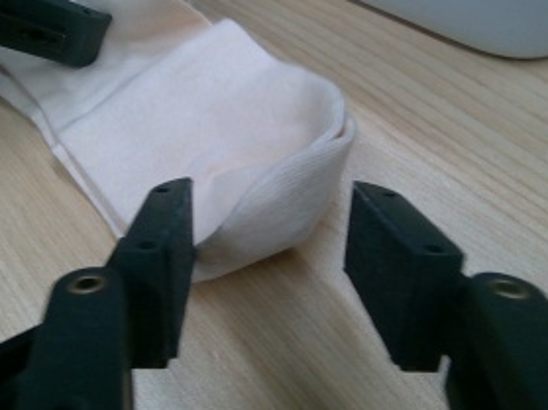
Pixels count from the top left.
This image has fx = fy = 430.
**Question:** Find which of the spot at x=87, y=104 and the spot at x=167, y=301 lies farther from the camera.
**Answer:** spot at x=87, y=104

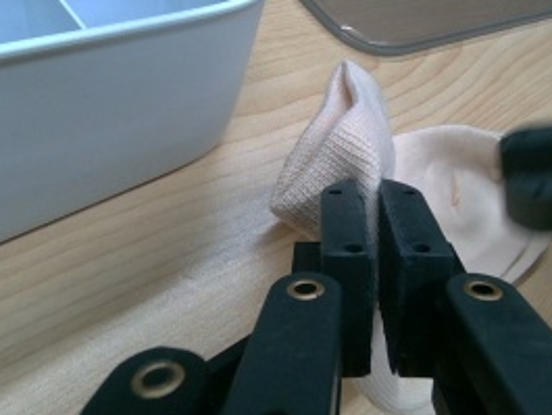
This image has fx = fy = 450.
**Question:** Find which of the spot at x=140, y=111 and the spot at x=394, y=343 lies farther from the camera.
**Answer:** spot at x=140, y=111

